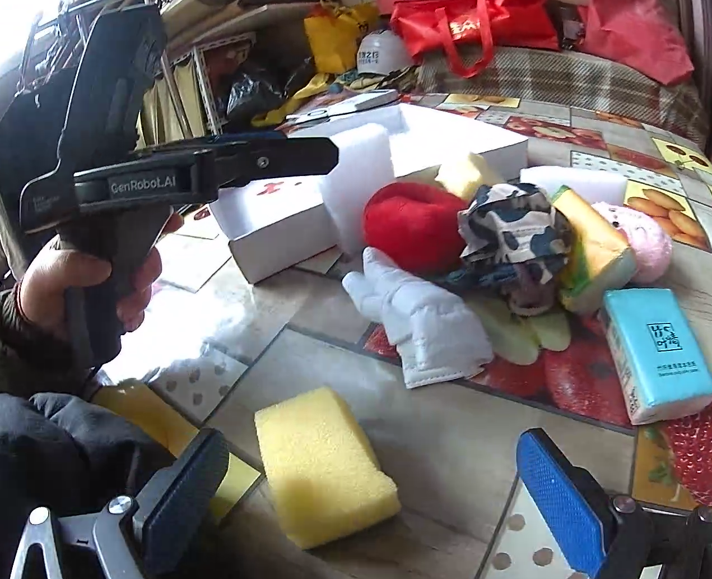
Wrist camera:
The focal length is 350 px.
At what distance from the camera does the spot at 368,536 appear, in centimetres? 10.4
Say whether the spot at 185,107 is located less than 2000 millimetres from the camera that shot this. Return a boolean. True
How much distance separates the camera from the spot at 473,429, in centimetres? 12.9
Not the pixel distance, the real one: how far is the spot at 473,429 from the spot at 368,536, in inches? 2.4
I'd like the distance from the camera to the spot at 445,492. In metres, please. 0.112
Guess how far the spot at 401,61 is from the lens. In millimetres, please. 807
